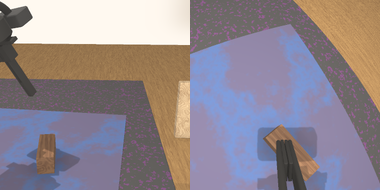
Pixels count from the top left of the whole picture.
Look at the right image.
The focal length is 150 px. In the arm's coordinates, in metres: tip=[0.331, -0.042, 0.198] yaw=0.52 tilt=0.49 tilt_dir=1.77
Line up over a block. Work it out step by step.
Block: pixel (300, 153)
Spot straight below the gripper: (264, 146)
Gap right in the image: about 0.048 m
Gap up in the image: about -0.011 m
Image right, in the arm's axes = (cos(yaw), sin(yaw)) = (cos(0.52), sin(0.52)) = (0.868, 0.497)
Image up, in the arm's axes = (-sin(yaw), cos(yaw)) = (-0.497, 0.868)
Move = gap right * image right + gap up * image up = 0.048 * (0.868, 0.497) + (-0.011) * (-0.497, 0.868) = (0.047, 0.014) m
Goal = tip + move = (0.331, -0.042) + (0.047, 0.014) = (0.378, -0.028) m
Distance to move = sqrt(0.047^2 + 0.014^2) = 0.049 m
Lined up before the move (within 0.02 m)? 0.049 >= 0.02, so no
